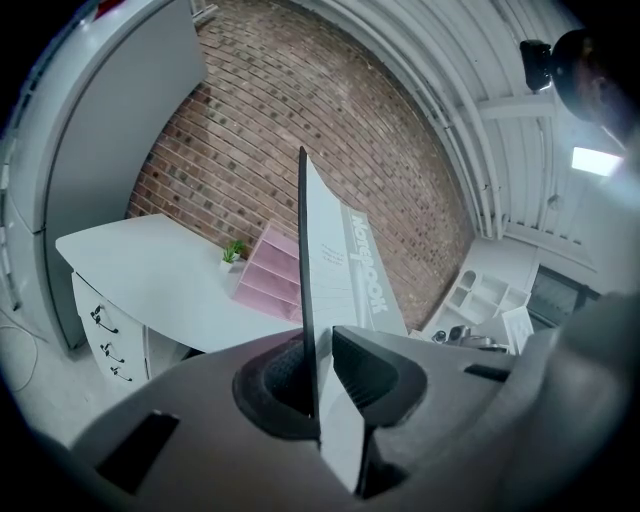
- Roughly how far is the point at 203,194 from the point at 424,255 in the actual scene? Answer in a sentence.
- distance from the point at 203,194 to the point at 424,255 is roughly 182.7 cm
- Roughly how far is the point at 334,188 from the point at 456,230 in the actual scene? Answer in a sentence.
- distance from the point at 334,188 to the point at 456,230 is roughly 172.9 cm
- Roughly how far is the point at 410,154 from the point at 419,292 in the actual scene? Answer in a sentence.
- distance from the point at 410,154 to the point at 419,292 is roughly 143.8 cm
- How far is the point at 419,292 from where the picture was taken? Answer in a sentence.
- As far as I can tell, the point at 419,292 is 155.3 cm from the camera.
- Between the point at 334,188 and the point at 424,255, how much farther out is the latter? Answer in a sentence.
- The range offset of the point at 424,255 beyond the point at 334,188 is 51.9 cm.
